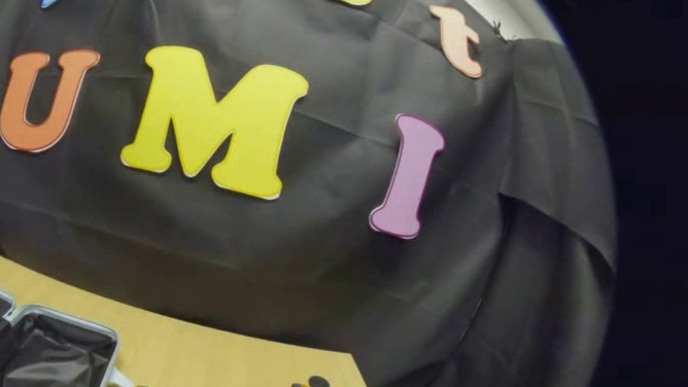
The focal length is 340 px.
- camera proximity the point at (42, 316) vs the point at (476, 268): The point at (42, 316)
- the point at (152, 219) to the open suitcase at (7, 357) straight line: 464 mm
- the point at (152, 219) camera range: 618 mm
- front-most of the open suitcase at (7, 357), the point at (488, 161): The open suitcase at (7, 357)
- more distant: the point at (438, 267) or the point at (152, 293): The point at (438, 267)
